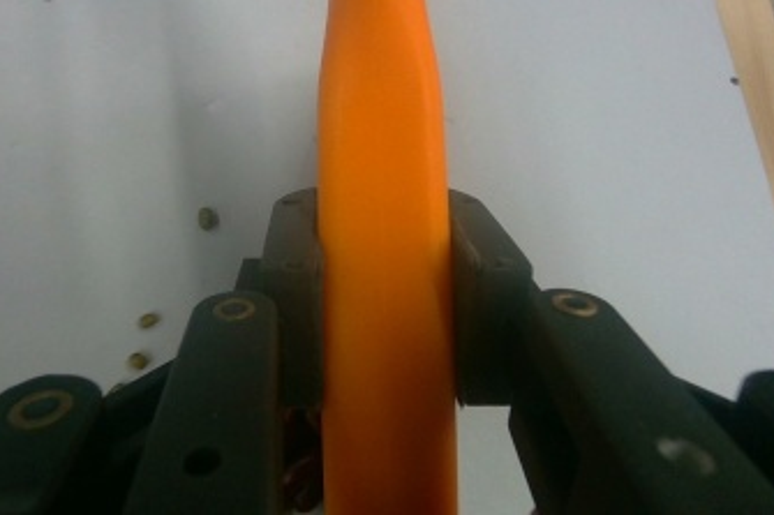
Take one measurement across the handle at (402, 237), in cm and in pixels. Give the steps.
Real size ≈ 2.1 cm
Endpoints: (320, 239), (449, 236)
Size in the image = √((449 − 320)² + (239 − 236)²) = 129 px
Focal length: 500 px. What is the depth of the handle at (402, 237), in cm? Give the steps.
Depth = focal length × real size ÷ size in the image = 500 × 2.1 ÷ 129 = 8.1 cm
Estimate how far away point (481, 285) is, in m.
0.076
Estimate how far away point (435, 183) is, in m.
0.082
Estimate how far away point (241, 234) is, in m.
0.137
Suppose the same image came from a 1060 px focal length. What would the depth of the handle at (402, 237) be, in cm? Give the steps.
Depth = focal length × real size ÷ size in the image = 1060 × 2.1 ÷ 129 = 17.3 cm
